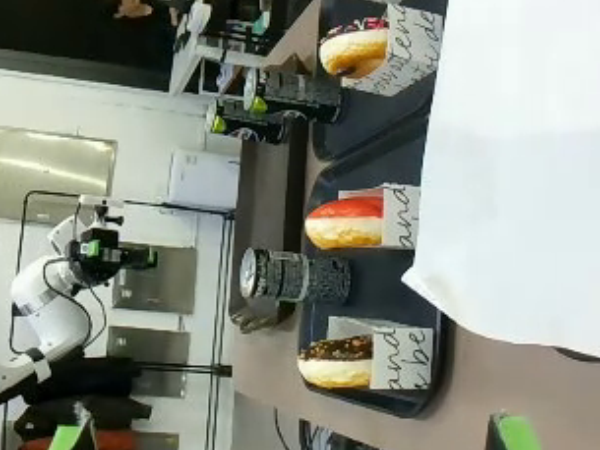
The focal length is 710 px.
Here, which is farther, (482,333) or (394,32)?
(394,32)

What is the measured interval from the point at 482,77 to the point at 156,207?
11.788 feet

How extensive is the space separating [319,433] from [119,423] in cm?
274.5

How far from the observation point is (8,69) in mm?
3846

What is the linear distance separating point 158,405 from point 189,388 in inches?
7.90

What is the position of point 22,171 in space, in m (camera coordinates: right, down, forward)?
(-1.550, -0.301, 3.777)

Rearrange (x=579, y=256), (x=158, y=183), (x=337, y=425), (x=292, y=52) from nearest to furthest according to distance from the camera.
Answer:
(x=579, y=256), (x=337, y=425), (x=292, y=52), (x=158, y=183)

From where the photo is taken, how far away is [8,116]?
12.485ft

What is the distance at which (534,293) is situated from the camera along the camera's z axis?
0.431 metres

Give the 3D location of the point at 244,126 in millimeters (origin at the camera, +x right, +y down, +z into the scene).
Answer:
(-80, -144, 1036)

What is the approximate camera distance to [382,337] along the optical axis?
1.883 feet

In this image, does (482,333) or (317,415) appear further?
(317,415)

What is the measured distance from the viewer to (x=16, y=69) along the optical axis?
3861mm

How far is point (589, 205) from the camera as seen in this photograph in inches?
15.88

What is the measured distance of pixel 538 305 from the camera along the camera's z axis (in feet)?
1.376

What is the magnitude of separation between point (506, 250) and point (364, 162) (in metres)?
0.314

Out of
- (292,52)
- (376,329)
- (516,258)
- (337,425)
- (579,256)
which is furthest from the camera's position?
(292,52)

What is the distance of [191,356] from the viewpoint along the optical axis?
150.89 inches

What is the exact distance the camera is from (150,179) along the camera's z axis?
3972 millimetres

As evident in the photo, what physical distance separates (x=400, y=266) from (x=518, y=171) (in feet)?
0.734

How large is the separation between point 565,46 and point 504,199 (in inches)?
4.37

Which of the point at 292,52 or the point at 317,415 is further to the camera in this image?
the point at 292,52

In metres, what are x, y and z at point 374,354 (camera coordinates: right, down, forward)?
(0.061, 0.105, 0.567)
